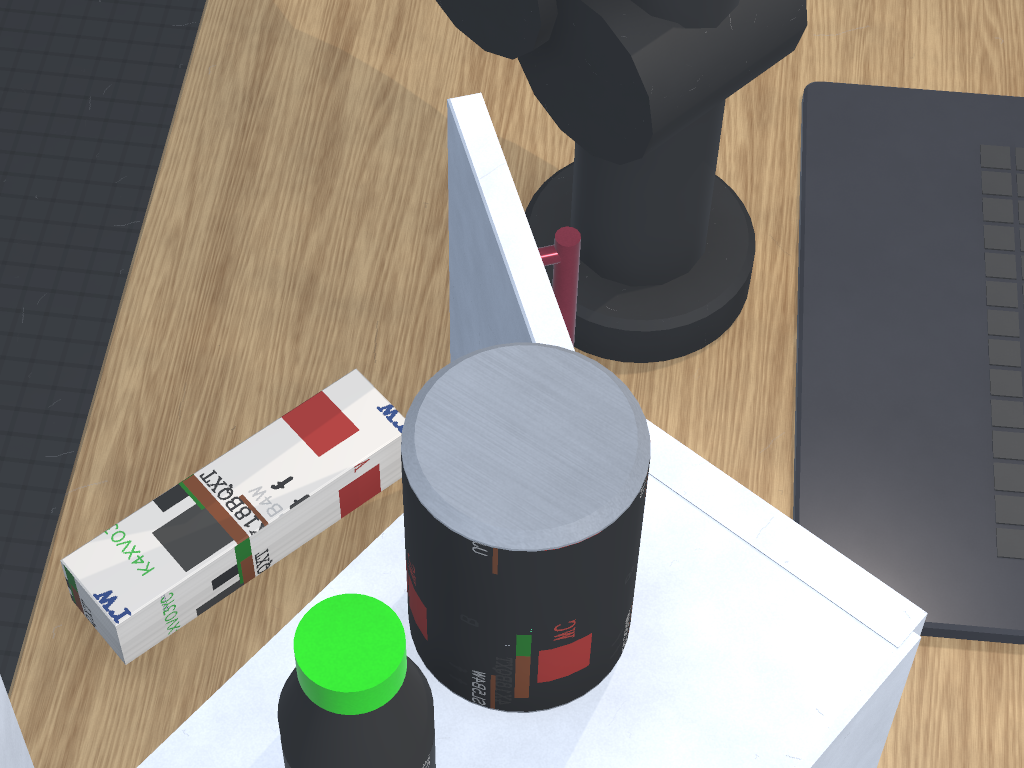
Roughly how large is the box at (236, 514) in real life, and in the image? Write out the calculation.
Physical size ≈ 17.6 cm
Edge pixels: (86, 617), (394, 407)
Size in the image = √((394 - 86)² + (617 - 407)²) = 373 px
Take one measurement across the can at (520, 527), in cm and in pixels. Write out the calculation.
Physical size ≈ 7.1 cm
Edge pixels: (404, 527), (641, 527)
Size in the image = 641 - 404 = 237 px
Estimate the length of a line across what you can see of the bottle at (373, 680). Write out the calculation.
Physical size ≈ 3.9 cm
Edge pixels: (286, 680), (426, 680)
Size in the image = 426 - 286 = 140 px
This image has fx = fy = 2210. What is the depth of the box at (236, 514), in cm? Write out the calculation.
Depth = focal length × physical size / size in the image = 2210 × 17.6 / 373 = 104.3 cm
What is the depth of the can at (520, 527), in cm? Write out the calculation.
Depth = focal length × physical size / size in the image = 2210 × 7.1 / 237 = 66.2 cm
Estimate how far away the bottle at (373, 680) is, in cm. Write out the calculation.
Depth = focal length × physical size / size in the image = 2210 × 3.9 / 140 = 61.6 cm
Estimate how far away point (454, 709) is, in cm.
72.2
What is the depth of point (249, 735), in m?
0.71
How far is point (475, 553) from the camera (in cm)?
64.1
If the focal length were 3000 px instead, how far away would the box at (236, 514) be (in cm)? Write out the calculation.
Depth = focal length × physical size / size in the image = 3000 × 17.6 / 373 = 141.6 cm
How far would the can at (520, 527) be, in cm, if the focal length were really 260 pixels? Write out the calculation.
Depth = focal length × physical size / size in the image = 260 × 7.1 / 237 = 7.8 cm
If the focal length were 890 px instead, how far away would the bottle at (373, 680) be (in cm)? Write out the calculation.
Depth = focal length × physical size / size in the image = 890 × 3.9 / 140 = 24.8 cm
